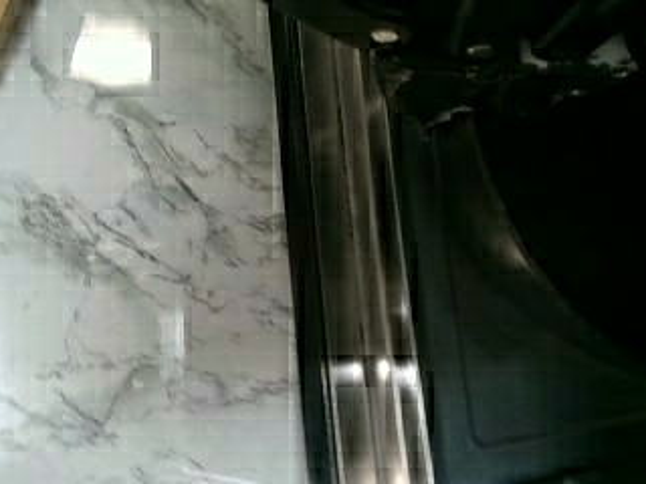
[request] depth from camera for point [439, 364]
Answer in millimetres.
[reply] 225 mm from the camera.
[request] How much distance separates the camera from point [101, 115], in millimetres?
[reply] It's about 229 mm away.
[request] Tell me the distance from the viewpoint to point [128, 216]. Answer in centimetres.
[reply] Point [128, 216] sits about 22.6 cm away.
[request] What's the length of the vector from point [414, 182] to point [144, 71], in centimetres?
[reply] approx 11.0 cm
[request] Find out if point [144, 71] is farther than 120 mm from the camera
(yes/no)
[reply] yes
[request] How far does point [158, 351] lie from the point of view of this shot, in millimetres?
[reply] 221 mm.
